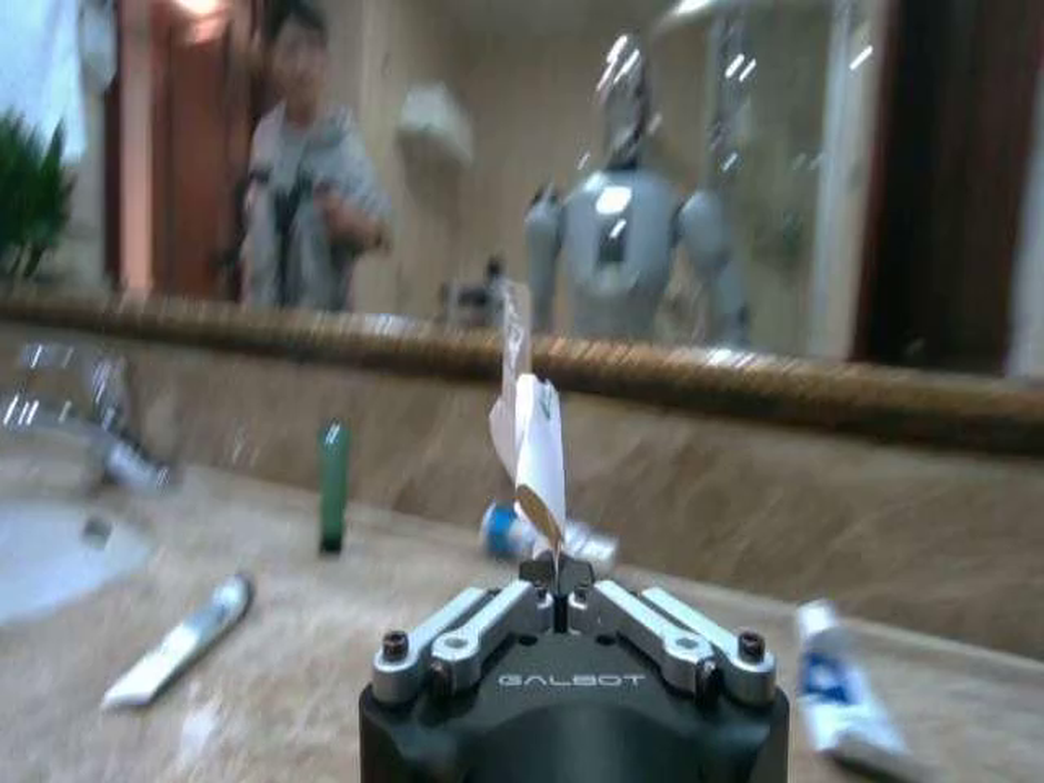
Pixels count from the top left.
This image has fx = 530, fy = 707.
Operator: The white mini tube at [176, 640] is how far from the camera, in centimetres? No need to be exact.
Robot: 36cm.
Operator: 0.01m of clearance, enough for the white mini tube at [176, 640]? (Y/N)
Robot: N.
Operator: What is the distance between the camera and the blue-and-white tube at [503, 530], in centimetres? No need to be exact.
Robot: 55cm.
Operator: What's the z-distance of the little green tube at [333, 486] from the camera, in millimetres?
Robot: 523mm.
